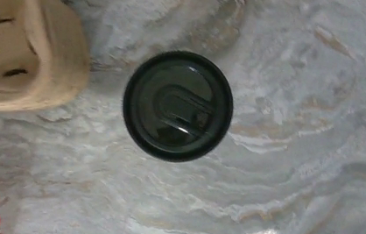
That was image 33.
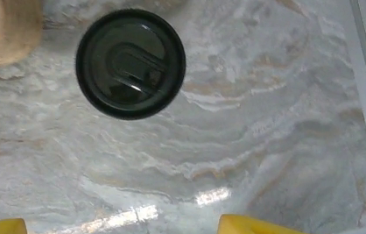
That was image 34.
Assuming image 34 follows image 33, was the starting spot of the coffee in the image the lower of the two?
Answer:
Yes
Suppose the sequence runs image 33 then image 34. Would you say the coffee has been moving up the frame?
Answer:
Yes
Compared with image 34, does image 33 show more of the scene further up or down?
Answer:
Up
